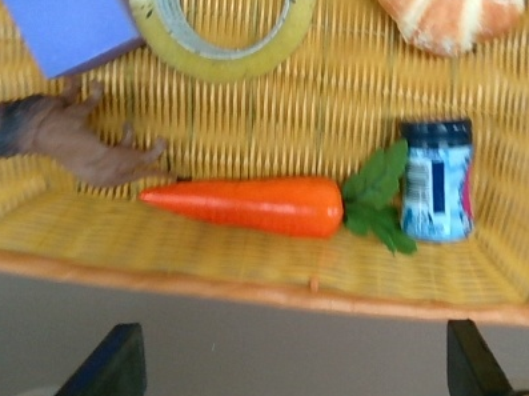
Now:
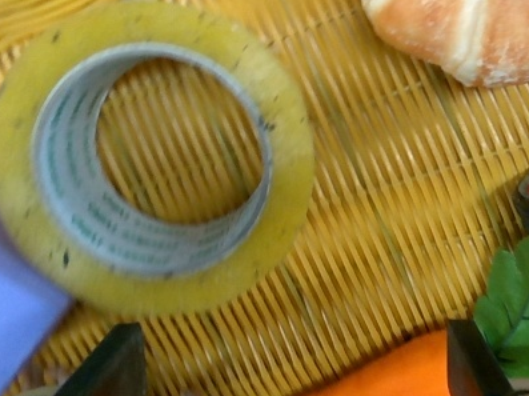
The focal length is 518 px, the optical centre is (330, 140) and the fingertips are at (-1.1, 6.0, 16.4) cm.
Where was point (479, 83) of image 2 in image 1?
[411, 41]
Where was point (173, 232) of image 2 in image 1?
[203, 41]
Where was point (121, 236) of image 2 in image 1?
[177, 24]
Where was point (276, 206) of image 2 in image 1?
[274, 44]
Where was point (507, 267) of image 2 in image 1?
[378, 158]
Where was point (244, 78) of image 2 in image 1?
out of view
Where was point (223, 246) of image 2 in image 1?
[233, 53]
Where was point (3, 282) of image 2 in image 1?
[115, 5]
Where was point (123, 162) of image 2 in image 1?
out of view
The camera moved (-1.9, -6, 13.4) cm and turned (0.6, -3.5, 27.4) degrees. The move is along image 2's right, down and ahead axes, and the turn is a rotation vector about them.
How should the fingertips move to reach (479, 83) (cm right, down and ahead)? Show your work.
Match in image 1: (411, 41)
Lens distortion: small
With the camera's turn undone = (411, 41) rotated by (-0.6, 3.5, -27.4) degrees = (388, 12)
Disparity in x = 388 - 479 = -91 px
Pixels from centre = 388 - 330 = 58 px
Depth = (focal length · move right - pixels from centre · move ahead) / disparity = (518 · (-1.9) - 58 · 13.4) / (-91) = (-984.2 - 777.2) / (-91) = -1761.4 / (-91) = 19.4 cm
Right of the camera = (x - centre x) · depth / focal length = (479 - 330) · 19.4 / 518 = 5.6 cm
Down from the camera = (y - centre y) · depth / focal length = (83 - 140) · 19.4 / 518 = -2.1 cm
From the fingertips = (right, down, depth) - fingertips = (5.6, -2.1, 19.4) - (-1.1, 6.0, 16.4) = (6.7, -8.1, 3.0) cm
Between the fingers? no
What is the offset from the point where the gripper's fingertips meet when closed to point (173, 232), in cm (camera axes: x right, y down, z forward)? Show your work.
Match in image 1: (203, 41)
Lens distortion: small
With the camera's turn undone = (203, 41) rotated by (-0.6, 3.5, -27.4) degrees = (206, 109)
Disparity in y = 109 - 232 = -123 px
Pixels from centre = 109 - 140 = -31 px
Depth = (focal length · move down - pixels from centre · move ahead) / disparity = (518 · (-6) - (-31) · 13.4) / (-123) = (-3108 - (-415.4)) / (-123) = -2692.6 / (-123) = 21.9 cm
Right of the camera = (x - centre x) · depth / focal length = (173 - 330) · 21.9 / 518 = -6.6 cm
Down from the camera = (y - centre y) · depth / focal length = (232 - 140) · 21.9 / 518 = 3.9 cm
From the fingertips = (right, down, depth) - fingertips = (-6.6, 3.9, 21.9) - (-1.1, 6.0, 16.4) = (-5.5, -2.1, 5.5) cm
Between the fingers? no
